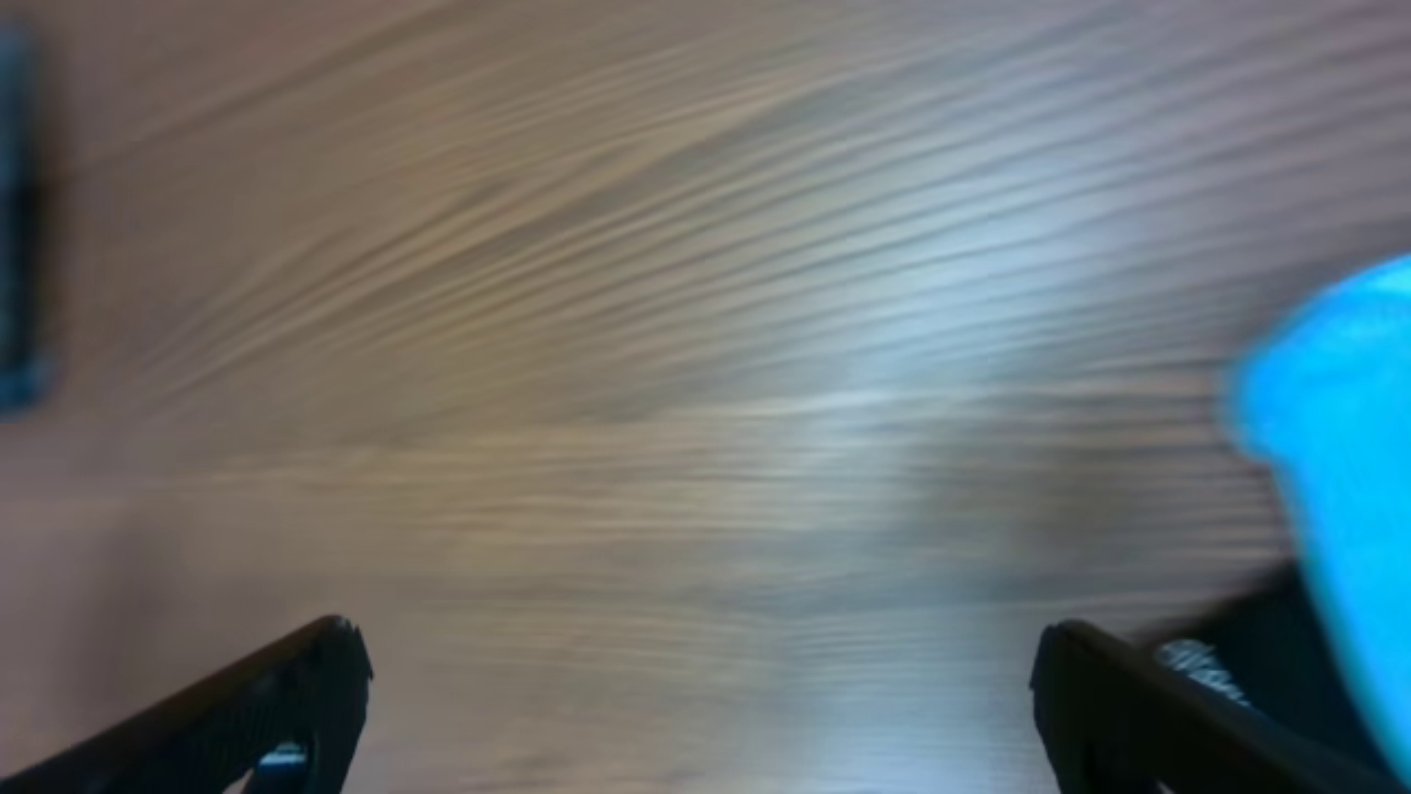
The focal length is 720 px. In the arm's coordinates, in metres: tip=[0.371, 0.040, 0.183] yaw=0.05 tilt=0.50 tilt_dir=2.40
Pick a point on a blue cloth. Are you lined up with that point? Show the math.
Blue cloth: pixel (1319, 387)
Spot straight below the gripper: (881, 449)
Offset right in the image ≈ 0.133 m
Offset up in the image ≈ 0.028 m
Image right, in the arm's axes = (cos(yaw), sin(yaw)) = (cos(0.05), sin(0.05)) = (0.999, 0.050)
Image up, in the arm's axes = (-sin(yaw), cos(yaw)) = (-0.050, 0.999)
Move = offset right · image right + offset up · image up = 0.133 · (0.999, 0.050) + 0.028 · (-0.050, 0.999) = (0.131, 0.035) m
New position = tip + move = (0.371, 0.040) + (0.131, 0.035) = (0.502, 0.075) m
Distance to move = √(0.131² + 0.035²) = 0.136 m
Lined up (within 0.02 m)? 0.136 ≥ 0.02, so no
